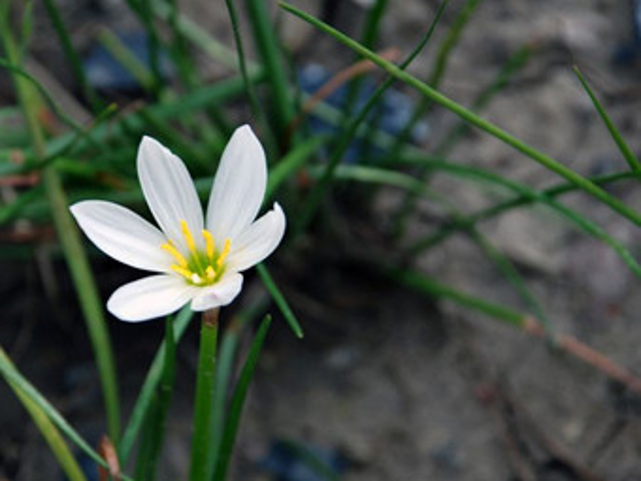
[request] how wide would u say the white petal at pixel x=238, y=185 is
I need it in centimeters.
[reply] 1.2 cm.
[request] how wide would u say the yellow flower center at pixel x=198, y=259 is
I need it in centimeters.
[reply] 1.6 cm.
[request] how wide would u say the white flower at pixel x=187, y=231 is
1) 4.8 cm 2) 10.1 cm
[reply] 1
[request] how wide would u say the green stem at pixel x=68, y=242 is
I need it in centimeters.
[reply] 0.6 cm.
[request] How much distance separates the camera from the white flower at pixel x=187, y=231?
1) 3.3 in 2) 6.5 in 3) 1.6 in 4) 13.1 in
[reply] 4
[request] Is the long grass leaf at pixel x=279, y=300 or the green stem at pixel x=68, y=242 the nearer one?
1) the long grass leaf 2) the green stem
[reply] 1
